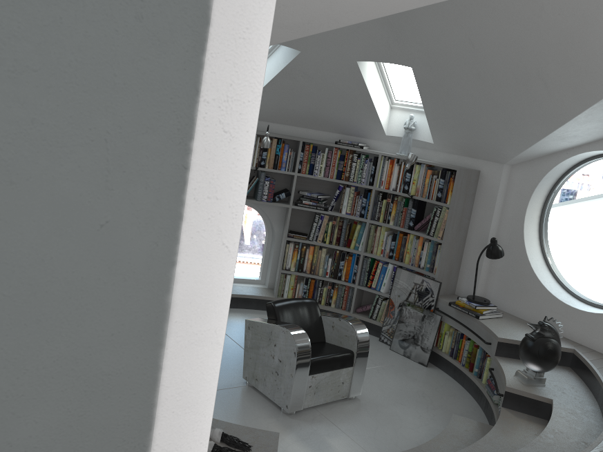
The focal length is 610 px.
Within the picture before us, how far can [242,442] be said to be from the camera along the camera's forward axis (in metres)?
3.38

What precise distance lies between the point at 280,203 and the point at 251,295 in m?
1.12

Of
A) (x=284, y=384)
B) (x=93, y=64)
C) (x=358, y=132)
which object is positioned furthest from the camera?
(x=358, y=132)

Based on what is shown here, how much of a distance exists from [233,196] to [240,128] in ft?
0.54

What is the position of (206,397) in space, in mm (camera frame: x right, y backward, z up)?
(-244, -1587, -440)

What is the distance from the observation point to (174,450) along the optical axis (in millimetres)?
1572

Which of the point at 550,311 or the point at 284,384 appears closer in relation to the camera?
the point at 284,384

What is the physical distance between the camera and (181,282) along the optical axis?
147 cm

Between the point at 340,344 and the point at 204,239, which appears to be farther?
the point at 340,344

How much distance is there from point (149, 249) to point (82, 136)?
0.97ft

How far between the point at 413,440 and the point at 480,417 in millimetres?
900

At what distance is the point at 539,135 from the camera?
5.28m

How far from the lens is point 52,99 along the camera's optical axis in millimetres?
1204

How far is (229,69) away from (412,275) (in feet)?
17.9

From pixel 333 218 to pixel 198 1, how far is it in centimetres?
578

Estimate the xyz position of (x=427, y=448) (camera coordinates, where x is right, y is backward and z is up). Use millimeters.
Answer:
(892, -4367, -1573)

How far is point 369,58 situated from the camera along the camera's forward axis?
5794mm

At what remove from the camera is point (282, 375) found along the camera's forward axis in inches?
193

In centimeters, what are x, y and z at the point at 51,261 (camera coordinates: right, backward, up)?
(-52, -128, -7)

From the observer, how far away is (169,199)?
1396 millimetres

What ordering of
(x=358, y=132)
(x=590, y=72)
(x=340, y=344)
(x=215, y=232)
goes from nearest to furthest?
1. (x=215, y=232)
2. (x=590, y=72)
3. (x=340, y=344)
4. (x=358, y=132)

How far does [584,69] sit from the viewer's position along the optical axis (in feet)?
13.8

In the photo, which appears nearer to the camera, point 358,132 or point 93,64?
point 93,64
